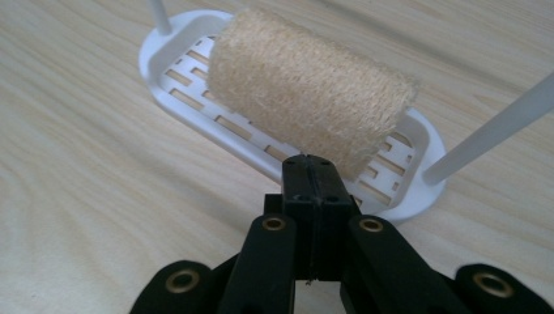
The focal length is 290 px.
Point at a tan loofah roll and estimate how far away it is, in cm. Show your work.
Position in the image: (322, 97)
Edges: (216, 38), (388, 133)
Apparent size = √((388 - 216)² + (133 - 38)²) = 196 px
Real size ≈ 7.7 cm
Distance from the camera = focal length · real size / apparent size = 290 · 7.7 / 196 = 11.4 cm
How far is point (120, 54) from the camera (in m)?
0.169
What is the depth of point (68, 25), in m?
0.177
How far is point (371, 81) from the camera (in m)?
0.103
